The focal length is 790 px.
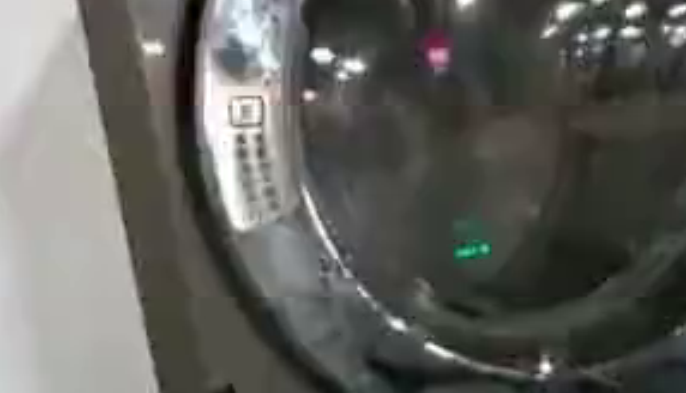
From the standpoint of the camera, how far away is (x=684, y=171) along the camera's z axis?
673 millimetres

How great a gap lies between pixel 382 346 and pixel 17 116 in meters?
0.907

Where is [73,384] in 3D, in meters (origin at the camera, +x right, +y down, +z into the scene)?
(-0.441, 0.309, 1.309)

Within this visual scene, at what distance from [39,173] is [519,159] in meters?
0.903

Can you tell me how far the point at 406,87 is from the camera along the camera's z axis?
64.1cm

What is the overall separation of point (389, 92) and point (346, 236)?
121 mm

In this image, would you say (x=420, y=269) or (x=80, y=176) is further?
(x=80, y=176)

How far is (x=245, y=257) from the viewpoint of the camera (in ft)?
1.991

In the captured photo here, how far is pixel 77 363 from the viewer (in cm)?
131.0

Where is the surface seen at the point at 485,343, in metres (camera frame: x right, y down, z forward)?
(0.116, 0.120, 0.637)

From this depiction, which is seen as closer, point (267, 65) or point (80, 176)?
point (267, 65)

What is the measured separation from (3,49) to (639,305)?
41.81 inches

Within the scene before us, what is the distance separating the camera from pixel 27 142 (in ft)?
4.253

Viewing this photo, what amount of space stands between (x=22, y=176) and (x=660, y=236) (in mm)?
1006

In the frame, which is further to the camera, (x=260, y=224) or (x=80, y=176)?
(x=80, y=176)

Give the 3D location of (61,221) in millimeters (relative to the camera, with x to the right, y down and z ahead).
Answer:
(-456, 41, 1306)

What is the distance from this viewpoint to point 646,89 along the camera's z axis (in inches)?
26.04

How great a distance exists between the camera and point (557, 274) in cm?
67.3

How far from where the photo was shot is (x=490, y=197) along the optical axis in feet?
2.147

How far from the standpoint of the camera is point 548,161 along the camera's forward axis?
66.1cm

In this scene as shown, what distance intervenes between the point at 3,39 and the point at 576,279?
39.96 inches
